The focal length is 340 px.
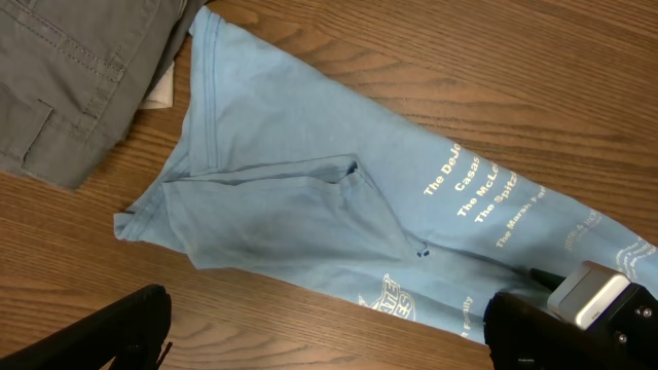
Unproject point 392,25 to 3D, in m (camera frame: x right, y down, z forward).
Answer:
(0.055, -0.144, 0.297)

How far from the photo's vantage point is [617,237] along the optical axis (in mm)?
320

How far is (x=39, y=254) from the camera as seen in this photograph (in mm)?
297

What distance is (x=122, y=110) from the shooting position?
0.238 meters

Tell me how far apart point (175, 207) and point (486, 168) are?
0.907 feet

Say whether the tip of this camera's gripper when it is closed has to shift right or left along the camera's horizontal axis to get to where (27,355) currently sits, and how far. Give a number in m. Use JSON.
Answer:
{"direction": "left", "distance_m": 0.051}

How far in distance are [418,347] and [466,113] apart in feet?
0.768

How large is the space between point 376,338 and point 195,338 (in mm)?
174

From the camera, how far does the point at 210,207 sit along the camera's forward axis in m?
0.294

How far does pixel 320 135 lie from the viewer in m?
0.302

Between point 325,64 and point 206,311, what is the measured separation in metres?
0.254

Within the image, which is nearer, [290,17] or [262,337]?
[290,17]

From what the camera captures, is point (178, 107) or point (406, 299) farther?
point (406, 299)

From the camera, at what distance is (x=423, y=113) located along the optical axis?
0.308 m

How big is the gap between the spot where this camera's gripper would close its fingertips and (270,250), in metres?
0.214

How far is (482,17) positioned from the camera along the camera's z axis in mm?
302

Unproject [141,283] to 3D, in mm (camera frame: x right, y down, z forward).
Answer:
(-175, 90, 306)

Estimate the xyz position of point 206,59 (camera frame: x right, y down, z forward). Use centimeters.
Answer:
(-10.2, -10.4, 27.3)

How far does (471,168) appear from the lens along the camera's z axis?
296mm

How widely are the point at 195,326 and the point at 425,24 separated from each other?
0.351 metres

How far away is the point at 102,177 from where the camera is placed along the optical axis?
0.293m

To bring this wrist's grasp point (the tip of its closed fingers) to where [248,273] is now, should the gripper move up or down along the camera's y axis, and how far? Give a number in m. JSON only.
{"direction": "down", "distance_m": 0.049}

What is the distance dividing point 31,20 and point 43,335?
0.890ft

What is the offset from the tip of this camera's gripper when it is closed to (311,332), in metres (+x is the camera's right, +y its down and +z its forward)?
(-0.018, 0.108, 0.227)
